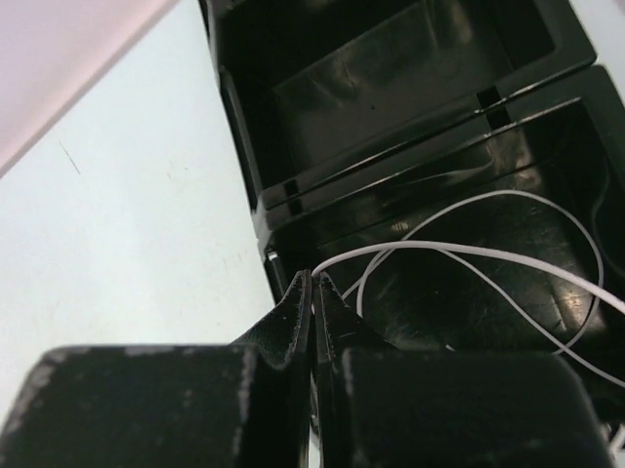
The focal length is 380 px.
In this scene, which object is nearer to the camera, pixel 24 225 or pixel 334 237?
pixel 334 237

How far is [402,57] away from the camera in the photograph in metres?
0.236

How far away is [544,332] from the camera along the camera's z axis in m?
0.194

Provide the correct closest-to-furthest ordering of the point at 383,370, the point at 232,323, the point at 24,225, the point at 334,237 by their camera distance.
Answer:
the point at 383,370
the point at 334,237
the point at 232,323
the point at 24,225

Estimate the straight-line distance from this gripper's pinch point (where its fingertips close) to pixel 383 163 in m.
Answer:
0.056

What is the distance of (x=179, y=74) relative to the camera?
1.069 feet

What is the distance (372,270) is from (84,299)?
290 millimetres

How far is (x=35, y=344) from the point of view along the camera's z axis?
1.290 feet

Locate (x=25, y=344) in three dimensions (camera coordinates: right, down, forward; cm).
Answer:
(-31.0, 11.5, 40.1)

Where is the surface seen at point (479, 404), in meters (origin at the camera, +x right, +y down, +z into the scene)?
(0.013, 0.014, 0.031)

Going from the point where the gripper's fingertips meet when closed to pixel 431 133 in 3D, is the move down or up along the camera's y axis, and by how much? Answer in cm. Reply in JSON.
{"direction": "up", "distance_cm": 5.8}

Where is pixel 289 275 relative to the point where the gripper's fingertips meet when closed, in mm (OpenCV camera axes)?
(-15, 6, 78)

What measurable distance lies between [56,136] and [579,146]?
0.463 metres

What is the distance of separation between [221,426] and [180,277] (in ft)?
0.978

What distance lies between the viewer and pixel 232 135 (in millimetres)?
253

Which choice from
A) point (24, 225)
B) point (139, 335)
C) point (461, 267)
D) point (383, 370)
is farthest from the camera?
point (24, 225)

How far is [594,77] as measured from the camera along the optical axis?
0.413 ft

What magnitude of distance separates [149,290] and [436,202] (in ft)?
0.802

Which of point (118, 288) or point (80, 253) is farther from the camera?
point (80, 253)

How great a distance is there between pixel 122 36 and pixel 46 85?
0.102 meters

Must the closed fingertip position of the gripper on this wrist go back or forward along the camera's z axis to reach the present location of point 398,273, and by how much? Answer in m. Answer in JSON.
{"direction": "forward", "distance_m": 0.079}

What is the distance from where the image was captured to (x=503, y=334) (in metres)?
0.203

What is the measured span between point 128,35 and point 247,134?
0.228 meters

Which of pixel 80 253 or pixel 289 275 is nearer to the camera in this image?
pixel 289 275

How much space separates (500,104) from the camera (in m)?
0.138

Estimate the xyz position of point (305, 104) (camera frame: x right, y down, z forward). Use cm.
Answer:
(-0.8, -9.2, 26.5)

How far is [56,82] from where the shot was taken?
0.391 meters
